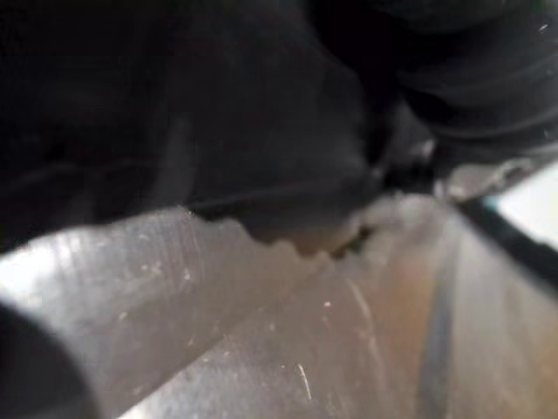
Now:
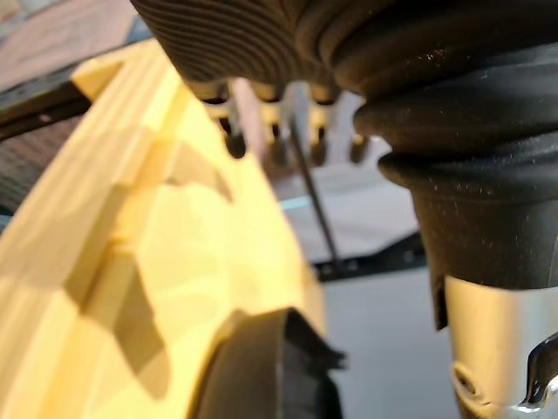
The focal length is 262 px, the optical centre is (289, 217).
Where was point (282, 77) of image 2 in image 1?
moved
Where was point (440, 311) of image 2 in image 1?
on the gripper
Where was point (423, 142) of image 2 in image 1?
on the gripper
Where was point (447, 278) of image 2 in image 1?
on the gripper
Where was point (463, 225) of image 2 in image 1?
on the gripper
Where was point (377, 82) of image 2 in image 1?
on the gripper
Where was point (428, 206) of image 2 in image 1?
on the gripper
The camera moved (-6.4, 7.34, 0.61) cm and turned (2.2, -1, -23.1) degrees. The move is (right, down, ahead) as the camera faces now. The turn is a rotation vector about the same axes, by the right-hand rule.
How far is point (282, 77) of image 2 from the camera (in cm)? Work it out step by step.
Same point in image 1: it moved, so can't triangulate
Depth ~ 8.8 cm
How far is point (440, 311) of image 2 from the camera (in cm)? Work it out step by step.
Same point in image 1: it moves with the camera, so can't triangulate
Depth ~ 6.5 cm
